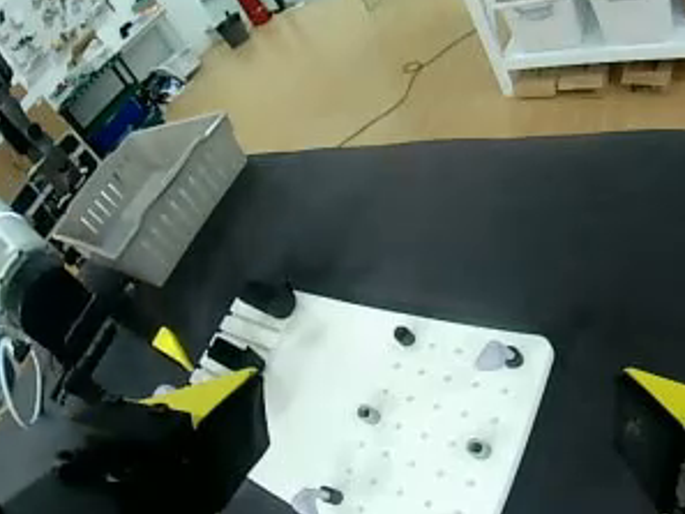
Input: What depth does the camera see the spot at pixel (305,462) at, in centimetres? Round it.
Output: About 32 centimetres
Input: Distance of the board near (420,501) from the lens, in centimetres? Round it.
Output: About 26 centimetres
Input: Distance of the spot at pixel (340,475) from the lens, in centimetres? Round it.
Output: About 30 centimetres
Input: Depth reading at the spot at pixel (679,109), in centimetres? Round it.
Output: About 120 centimetres
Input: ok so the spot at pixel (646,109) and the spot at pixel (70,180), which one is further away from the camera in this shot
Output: The spot at pixel (70,180)
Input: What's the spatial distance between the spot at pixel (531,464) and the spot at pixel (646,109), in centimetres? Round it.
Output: About 146 centimetres
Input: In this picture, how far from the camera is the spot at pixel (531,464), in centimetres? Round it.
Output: About 24 centimetres
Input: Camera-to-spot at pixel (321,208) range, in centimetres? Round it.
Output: About 50 centimetres
